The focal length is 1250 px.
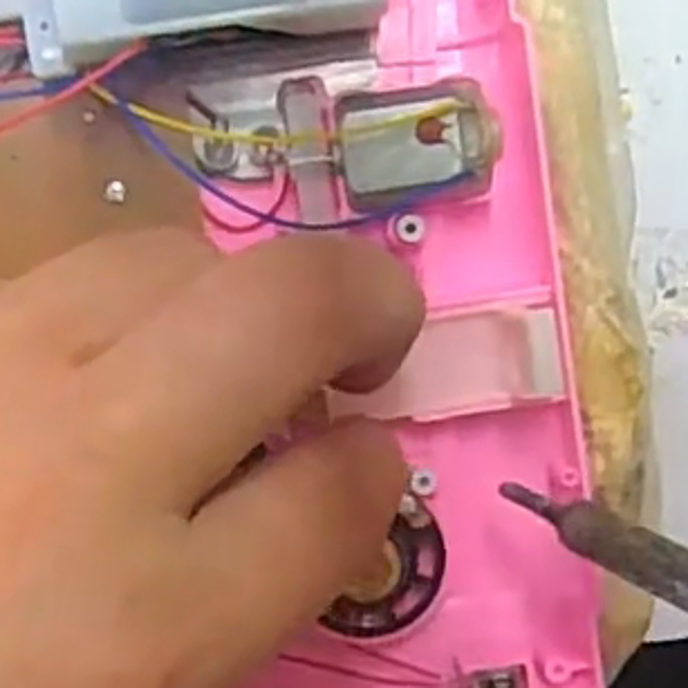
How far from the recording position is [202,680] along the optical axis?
15.6cm

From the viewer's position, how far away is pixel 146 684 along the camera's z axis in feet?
0.489

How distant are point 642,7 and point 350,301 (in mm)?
128

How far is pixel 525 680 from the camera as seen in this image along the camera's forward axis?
222 millimetres

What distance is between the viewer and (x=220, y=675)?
15.8cm

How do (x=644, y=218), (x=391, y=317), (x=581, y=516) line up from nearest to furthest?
(x=391, y=317) → (x=581, y=516) → (x=644, y=218)

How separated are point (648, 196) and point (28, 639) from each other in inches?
6.48

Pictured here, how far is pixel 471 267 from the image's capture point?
0.229 metres

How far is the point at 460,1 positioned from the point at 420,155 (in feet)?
0.107

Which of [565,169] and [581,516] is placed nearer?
[581,516]

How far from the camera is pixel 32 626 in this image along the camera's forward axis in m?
0.147

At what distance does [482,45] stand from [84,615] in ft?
0.414

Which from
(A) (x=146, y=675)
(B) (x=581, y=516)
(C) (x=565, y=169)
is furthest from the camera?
(C) (x=565, y=169)

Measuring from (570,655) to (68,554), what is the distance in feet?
0.361

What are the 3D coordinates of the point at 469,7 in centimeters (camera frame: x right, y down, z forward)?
(2.2, -5.9, 22.1)

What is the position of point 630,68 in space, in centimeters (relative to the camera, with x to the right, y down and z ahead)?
(5.9, -5.6, 25.7)

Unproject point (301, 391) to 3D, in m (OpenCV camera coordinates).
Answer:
(-0.005, 0.006, 0.159)

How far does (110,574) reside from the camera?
14.9 centimetres

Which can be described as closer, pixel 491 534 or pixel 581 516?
pixel 581 516

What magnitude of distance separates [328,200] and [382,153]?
0.014 meters

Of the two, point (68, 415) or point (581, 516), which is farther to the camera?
point (581, 516)

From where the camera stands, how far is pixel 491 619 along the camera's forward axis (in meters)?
0.231

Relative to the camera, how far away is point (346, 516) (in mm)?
174
